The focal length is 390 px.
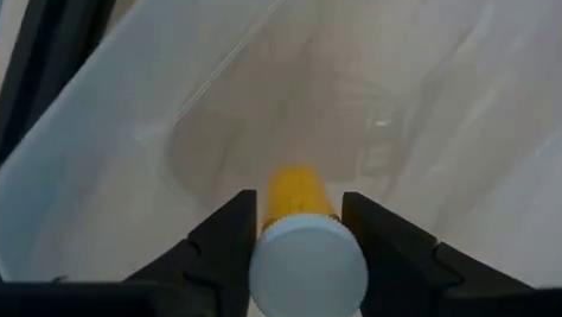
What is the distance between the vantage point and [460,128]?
15.3 cm

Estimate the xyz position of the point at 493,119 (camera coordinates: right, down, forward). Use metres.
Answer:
(0.084, -0.016, 0.152)

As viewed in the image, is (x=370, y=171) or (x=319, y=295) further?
(x=370, y=171)

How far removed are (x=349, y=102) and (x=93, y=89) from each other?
0.095 metres

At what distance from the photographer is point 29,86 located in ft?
0.457

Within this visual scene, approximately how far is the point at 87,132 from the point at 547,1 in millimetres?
178

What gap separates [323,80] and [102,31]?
0.086m

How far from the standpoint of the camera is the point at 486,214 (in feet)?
0.526

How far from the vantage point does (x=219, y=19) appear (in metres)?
0.142

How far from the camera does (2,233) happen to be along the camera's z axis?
142mm

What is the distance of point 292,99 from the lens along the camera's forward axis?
0.149 m

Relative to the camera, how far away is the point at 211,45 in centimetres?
14.4

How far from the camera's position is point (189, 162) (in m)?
0.153

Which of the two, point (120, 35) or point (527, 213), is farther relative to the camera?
point (527, 213)

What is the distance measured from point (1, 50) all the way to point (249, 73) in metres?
0.096

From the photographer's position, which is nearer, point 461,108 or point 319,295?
point 319,295

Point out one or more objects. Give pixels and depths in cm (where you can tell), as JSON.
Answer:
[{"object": "white-capped amber medicine bottle", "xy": [301, 255], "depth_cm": 8.3}, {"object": "clear bin", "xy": [126, 143]}]

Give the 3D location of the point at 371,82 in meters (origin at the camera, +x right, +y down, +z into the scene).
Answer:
(0.035, -0.029, 0.148)
